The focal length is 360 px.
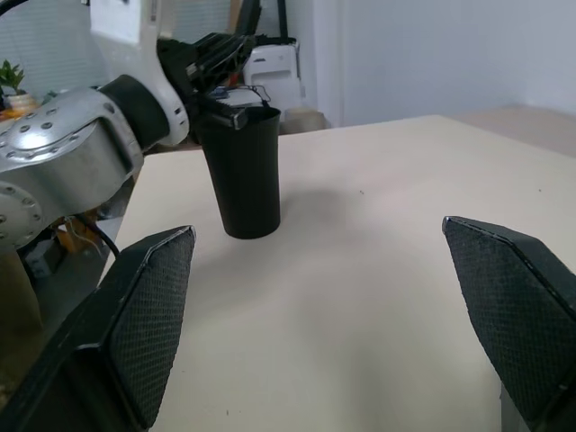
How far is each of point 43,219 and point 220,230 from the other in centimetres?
18.3

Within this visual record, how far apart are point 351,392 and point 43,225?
0.648 ft

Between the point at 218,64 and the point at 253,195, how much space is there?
116 millimetres

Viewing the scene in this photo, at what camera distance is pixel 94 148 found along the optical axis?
7.68 inches

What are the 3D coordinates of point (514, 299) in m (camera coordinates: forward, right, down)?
(0.070, 0.046, 0.017)

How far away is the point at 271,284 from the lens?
0.28 metres

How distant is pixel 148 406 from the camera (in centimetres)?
6.8

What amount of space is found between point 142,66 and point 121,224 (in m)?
0.23

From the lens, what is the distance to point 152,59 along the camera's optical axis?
21.2cm

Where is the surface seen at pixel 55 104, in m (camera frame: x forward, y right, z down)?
(0.199, -0.129, -0.063)

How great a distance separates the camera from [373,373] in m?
0.20

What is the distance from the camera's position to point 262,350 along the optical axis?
22.3 cm

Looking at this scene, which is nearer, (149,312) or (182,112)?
(149,312)

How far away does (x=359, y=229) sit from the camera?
346 millimetres

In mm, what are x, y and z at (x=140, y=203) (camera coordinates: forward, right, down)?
(444, -179, -15)

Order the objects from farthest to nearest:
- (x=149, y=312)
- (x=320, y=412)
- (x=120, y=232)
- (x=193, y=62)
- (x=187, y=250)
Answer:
(x=120, y=232), (x=193, y=62), (x=320, y=412), (x=187, y=250), (x=149, y=312)

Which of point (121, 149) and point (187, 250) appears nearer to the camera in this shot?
point (187, 250)

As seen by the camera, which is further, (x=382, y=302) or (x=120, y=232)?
(x=120, y=232)

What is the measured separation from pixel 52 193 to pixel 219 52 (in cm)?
15.4

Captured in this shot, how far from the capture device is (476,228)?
8.6 centimetres

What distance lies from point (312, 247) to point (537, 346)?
0.26m

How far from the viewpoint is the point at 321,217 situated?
37.5 centimetres

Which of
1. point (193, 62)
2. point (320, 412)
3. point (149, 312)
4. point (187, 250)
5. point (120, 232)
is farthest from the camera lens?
point (120, 232)
